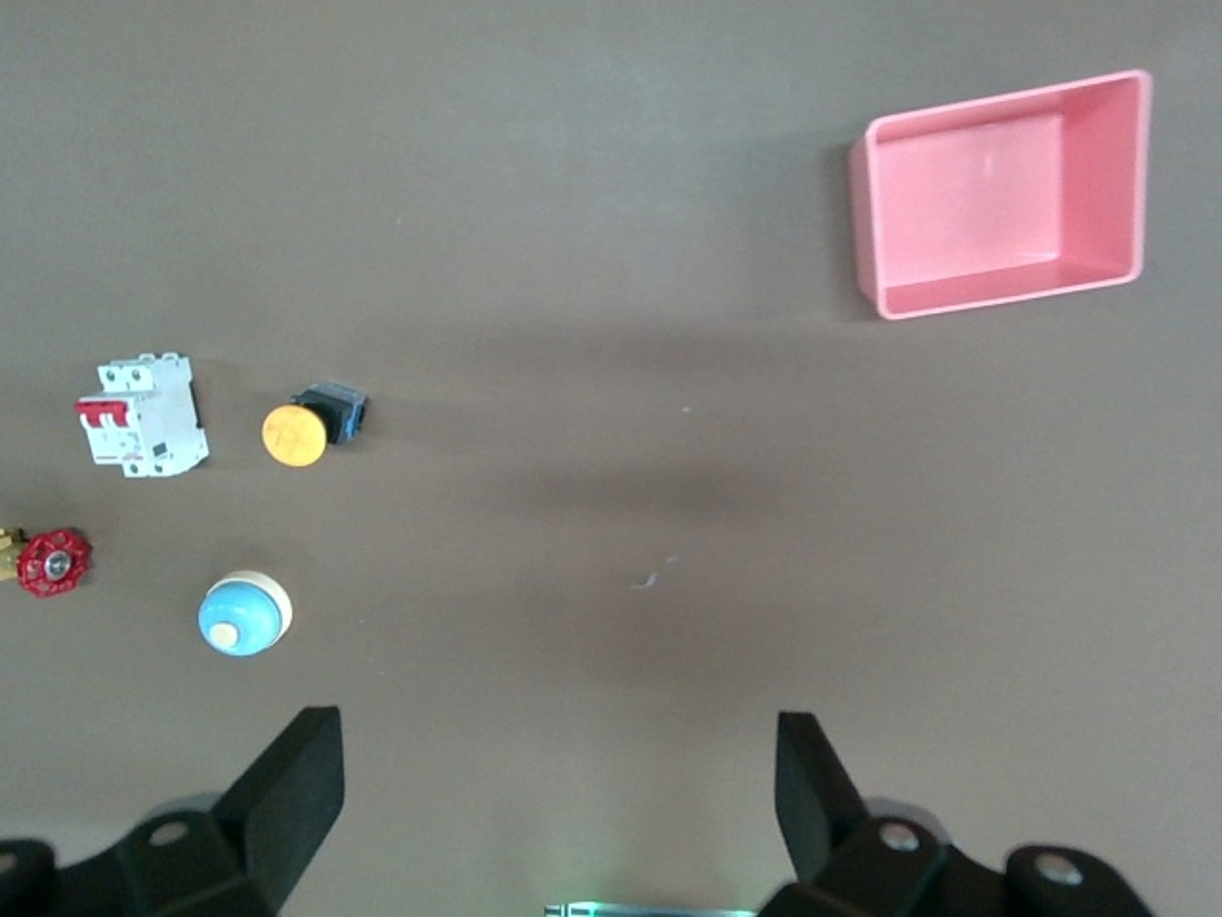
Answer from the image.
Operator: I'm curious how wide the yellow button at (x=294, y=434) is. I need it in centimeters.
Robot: 3.9
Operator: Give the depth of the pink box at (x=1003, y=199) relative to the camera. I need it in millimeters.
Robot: 462
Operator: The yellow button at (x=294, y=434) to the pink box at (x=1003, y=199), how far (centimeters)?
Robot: 46.6
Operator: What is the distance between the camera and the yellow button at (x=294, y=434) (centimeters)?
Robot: 45.2
